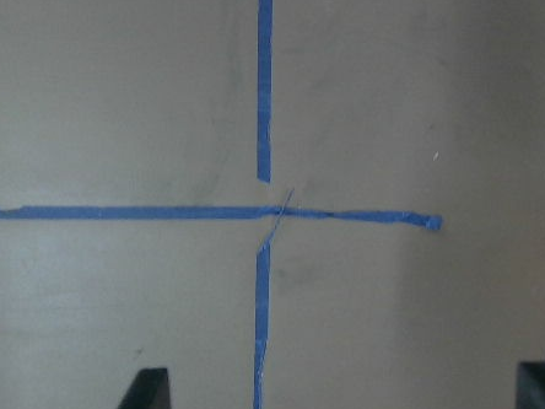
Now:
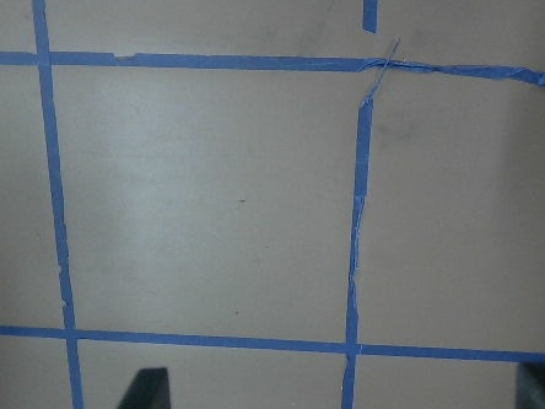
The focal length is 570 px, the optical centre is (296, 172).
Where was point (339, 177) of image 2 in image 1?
[239, 323]
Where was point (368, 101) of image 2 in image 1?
[266, 247]
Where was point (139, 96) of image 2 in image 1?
[26, 249]
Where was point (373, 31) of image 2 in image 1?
[268, 181]
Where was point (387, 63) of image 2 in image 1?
[282, 210]
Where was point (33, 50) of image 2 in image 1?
out of view
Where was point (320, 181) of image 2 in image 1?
[220, 327]
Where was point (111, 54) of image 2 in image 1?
out of view
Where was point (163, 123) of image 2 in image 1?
[53, 275]
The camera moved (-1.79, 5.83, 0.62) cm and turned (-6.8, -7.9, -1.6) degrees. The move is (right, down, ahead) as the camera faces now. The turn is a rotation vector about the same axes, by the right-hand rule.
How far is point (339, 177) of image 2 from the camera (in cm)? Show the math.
Match in image 1: (239, 323)
Lens distortion: small
Without the rotation = (239, 323) rotated by (6.8, 7.9, 1.6) degrees = (315, 251)
Parallax in y = 251 - 177 = 74 px
Pixels from centre = 251 - 172 = 79 px
Depth = (focal length × move down - pixels from centre × move ahead) / parallax = (570 × 5.83 - 79 × 0.62) / 74 = (3323.1 - 48.98) / 74 = 3274.12 / 74 = 44.2 cm
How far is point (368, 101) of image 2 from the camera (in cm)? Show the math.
Match in image 1: (266, 247)
Lens distortion: small
Without the rotation = (266, 247) rotated by (6.8, 7.9, 1.6) degrees = (344, 179)
Parallax in y = 179 - 101 = 78 px
Pixels from centre = 179 - 172 = 7 px
Depth = (focal length × move down - pixels from centre × move ahead) / parallax = (570 × 5.83 - 7 × 0.62) / 78 = (3323.1 - 4.34) / 78 = 3318.76 / 78 = 42.5 cm
